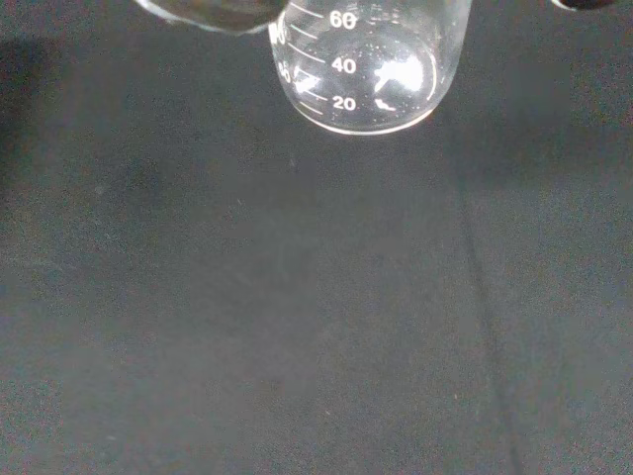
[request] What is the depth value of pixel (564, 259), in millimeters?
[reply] 292 mm
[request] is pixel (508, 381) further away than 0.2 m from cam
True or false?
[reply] True
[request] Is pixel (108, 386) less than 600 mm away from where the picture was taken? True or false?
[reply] True
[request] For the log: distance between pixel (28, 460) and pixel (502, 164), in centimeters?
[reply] 27 cm
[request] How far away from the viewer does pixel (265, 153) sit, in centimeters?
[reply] 34 cm
